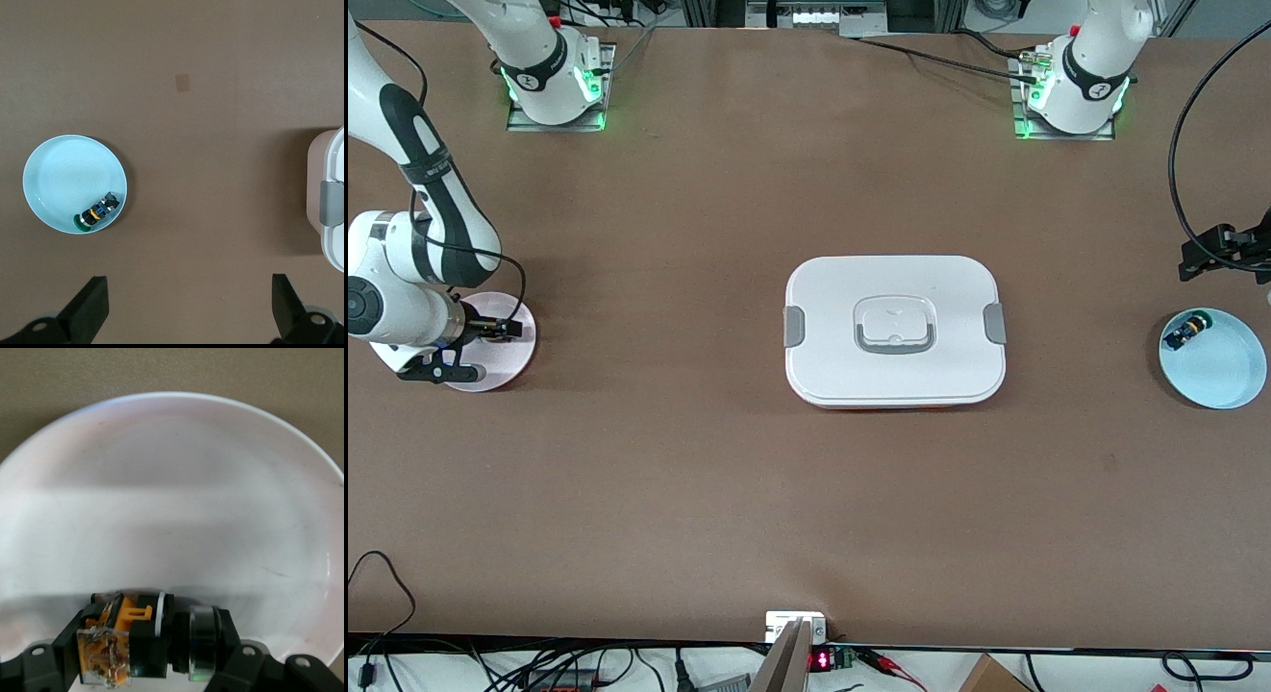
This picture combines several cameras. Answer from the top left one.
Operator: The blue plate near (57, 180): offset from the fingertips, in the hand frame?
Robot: left: 10.8 in, up: 0.9 in, forward: 13.9 in
